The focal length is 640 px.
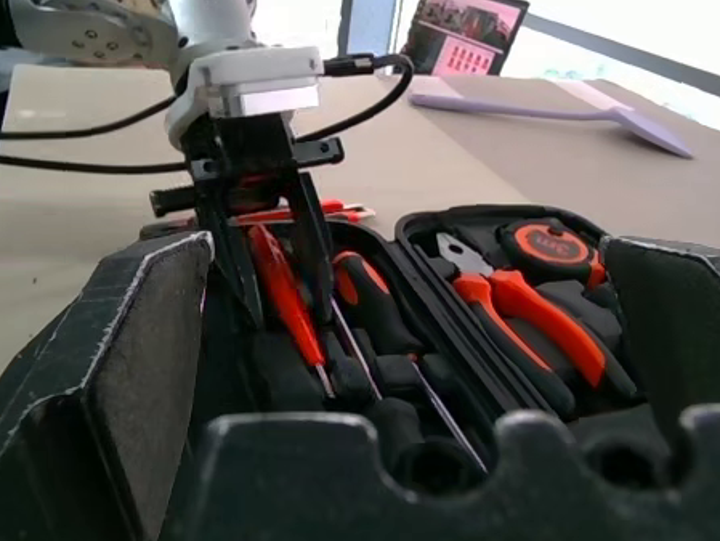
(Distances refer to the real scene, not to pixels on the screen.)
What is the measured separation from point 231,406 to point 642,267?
0.198 metres

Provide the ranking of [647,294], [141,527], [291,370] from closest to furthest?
[141,527] → [647,294] → [291,370]

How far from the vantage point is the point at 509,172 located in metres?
0.565

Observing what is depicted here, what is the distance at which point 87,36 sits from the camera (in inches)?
12.85

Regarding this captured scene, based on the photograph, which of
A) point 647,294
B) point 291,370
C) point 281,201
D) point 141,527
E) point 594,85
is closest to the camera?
point 141,527

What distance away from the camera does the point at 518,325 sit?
0.331 meters

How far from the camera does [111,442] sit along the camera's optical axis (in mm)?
63

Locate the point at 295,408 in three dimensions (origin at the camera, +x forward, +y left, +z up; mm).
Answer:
(256, 25, -54)

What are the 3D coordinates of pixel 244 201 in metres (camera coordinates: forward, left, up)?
(0.316, 0.057, 0.035)

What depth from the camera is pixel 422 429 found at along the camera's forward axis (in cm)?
26.0

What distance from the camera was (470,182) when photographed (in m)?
0.533

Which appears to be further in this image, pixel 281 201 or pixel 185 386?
pixel 281 201

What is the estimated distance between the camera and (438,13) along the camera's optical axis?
116.7cm

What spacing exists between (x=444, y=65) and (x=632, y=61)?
327 mm

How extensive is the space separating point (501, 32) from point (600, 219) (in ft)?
2.173

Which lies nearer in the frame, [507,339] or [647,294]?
[647,294]

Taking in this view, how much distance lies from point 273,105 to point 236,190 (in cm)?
5.8

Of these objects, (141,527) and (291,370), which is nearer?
(141,527)

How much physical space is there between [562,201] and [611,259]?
0.451 metres

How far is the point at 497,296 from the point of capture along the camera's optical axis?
0.344m

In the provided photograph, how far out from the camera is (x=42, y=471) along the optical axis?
0.058m

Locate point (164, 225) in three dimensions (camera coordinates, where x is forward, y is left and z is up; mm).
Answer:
(379, 117, 28)
